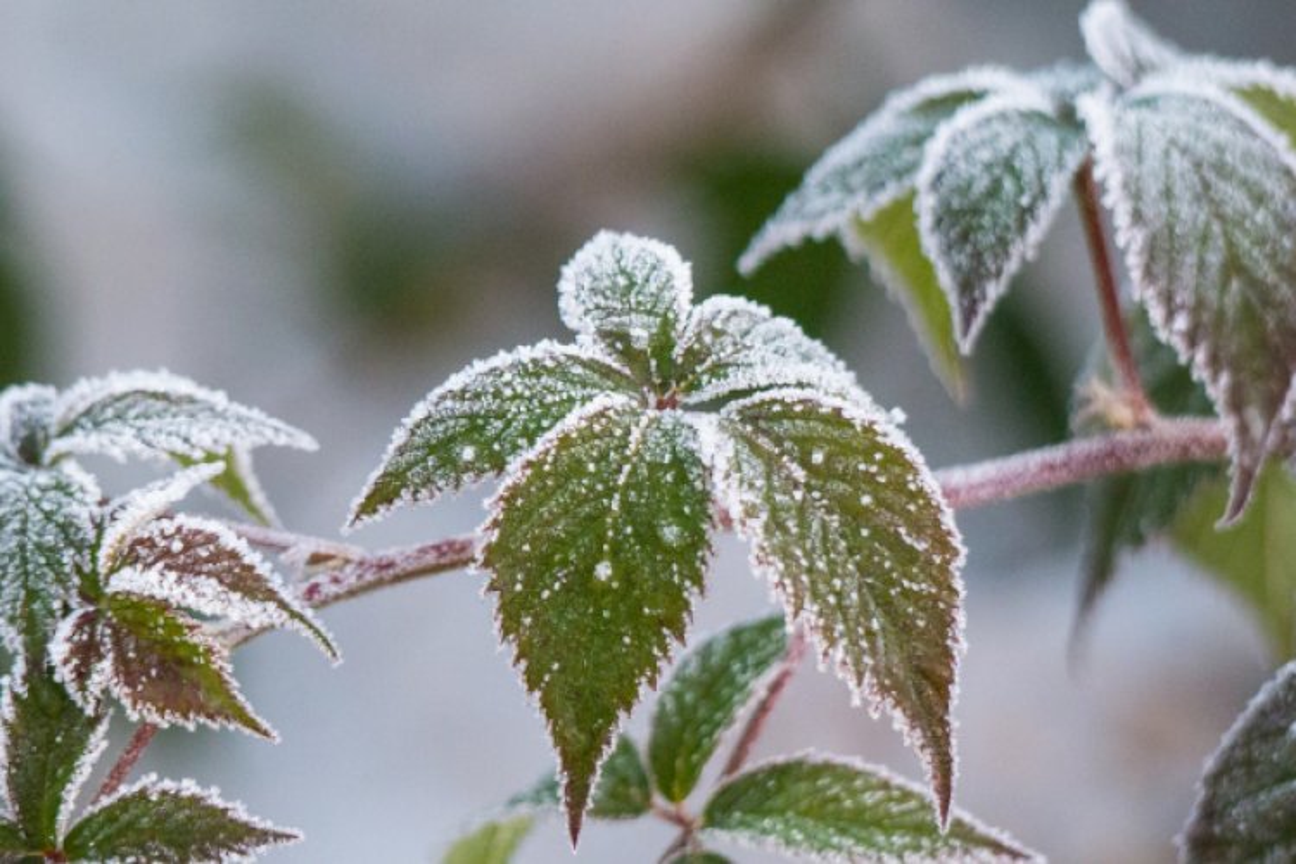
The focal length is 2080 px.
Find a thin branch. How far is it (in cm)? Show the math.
Location: (1110, 294)
Opposite edges: (1086, 159), (1141, 422)
Size in the image = sqrt((1141 - 1086)**2 + (422 - 159)**2) = 269 px
Real size ~ 3.4 cm
Distance from the camera = focal length * real size / size in the image = 2080 * 3.4 / 269 = 26.3 cm
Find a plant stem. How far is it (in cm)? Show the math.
Location: (951, 479)
Opposite edges: (139, 730), (1227, 444)
Size in the image = sqrt((1227 - 139)**2 + (730 - 444)**2) = 1125 px
Real size ~ 13.4 cm
Distance from the camera = focal length * real size / size in the image = 2080 * 13.4 / 1125 = 24.8 cm
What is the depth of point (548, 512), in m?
0.20
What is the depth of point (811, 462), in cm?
20.0
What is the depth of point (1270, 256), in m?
0.21
